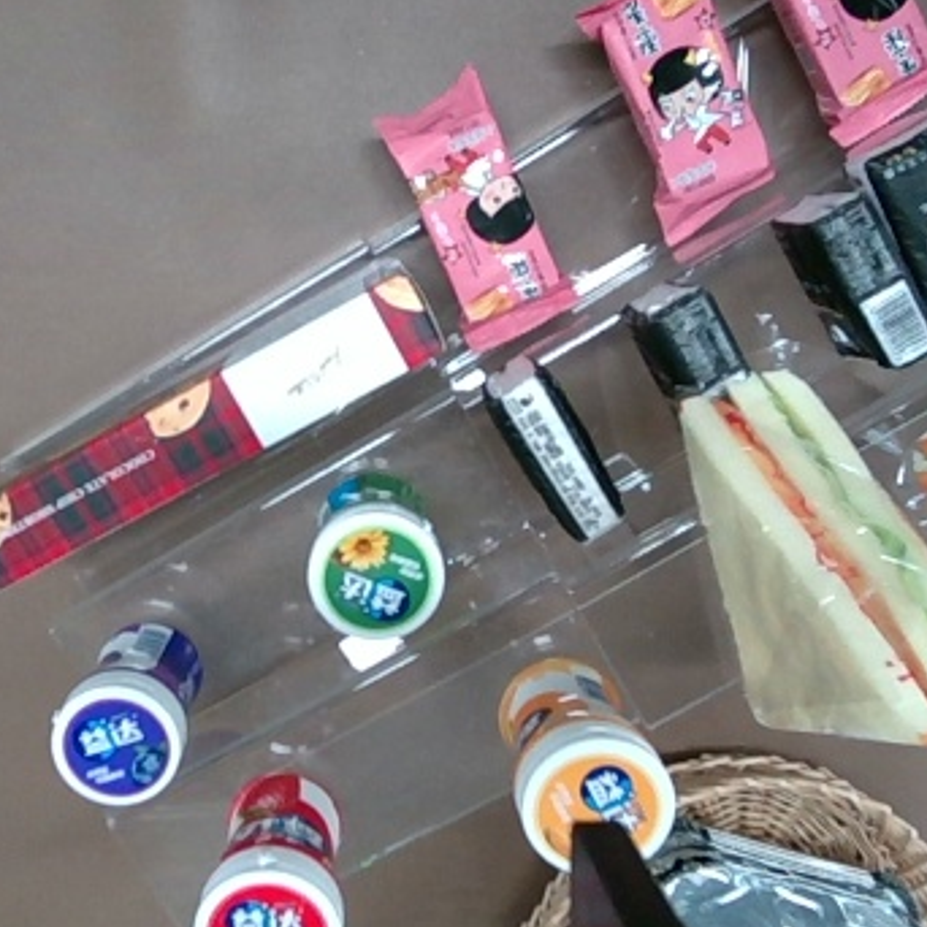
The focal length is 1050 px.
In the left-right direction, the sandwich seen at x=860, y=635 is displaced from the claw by 18.4 cm right.
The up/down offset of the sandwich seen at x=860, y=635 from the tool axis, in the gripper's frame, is 2.6 cm down.
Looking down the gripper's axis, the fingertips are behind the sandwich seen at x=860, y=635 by 19.4 cm.
